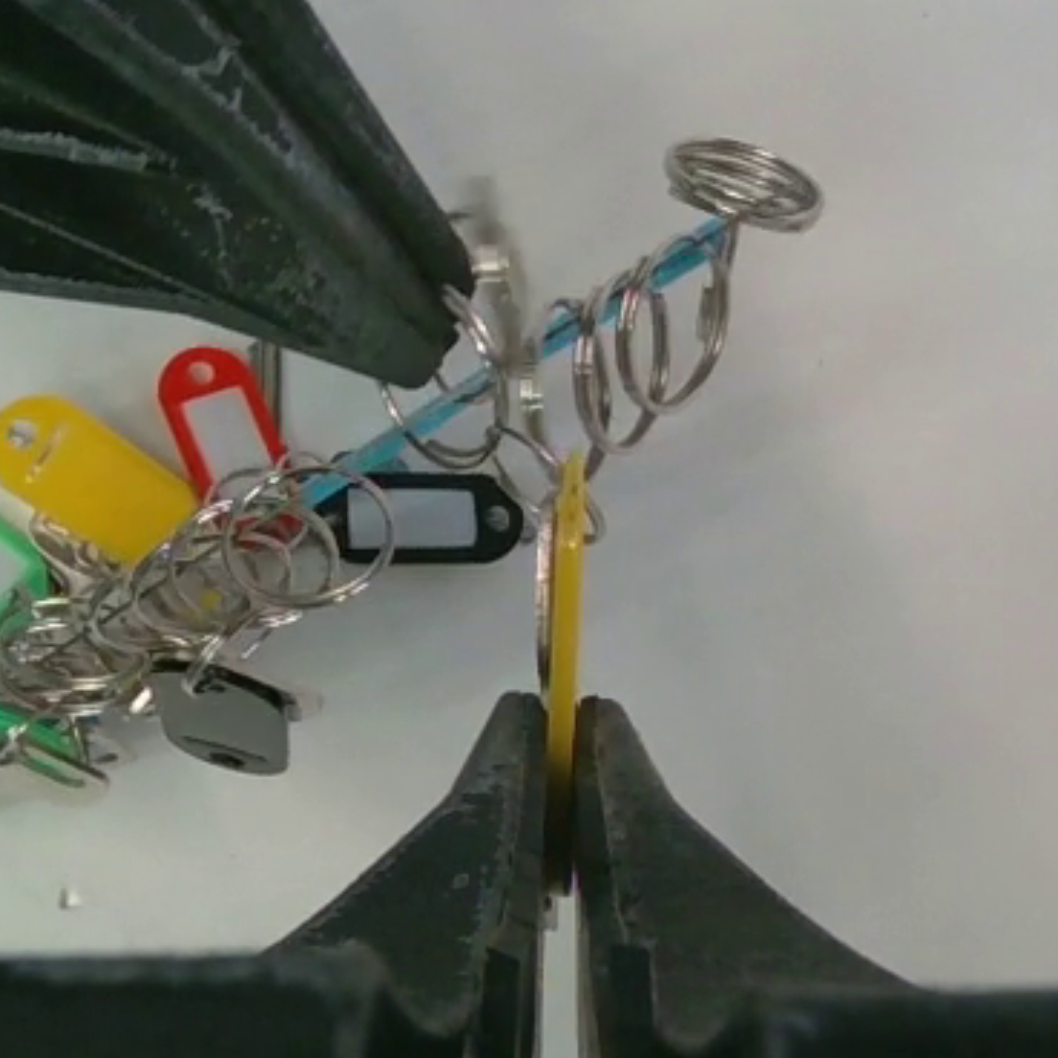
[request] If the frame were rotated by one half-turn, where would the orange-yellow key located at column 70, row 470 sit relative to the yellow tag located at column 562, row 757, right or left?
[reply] right
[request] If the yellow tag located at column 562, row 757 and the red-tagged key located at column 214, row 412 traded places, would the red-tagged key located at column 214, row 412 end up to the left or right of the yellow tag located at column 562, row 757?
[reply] right
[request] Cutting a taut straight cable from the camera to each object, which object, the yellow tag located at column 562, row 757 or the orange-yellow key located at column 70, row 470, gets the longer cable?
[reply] the orange-yellow key
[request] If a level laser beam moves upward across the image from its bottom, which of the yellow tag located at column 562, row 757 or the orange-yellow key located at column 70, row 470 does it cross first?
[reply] the yellow tag
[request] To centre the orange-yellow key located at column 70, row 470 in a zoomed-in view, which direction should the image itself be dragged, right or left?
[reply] right
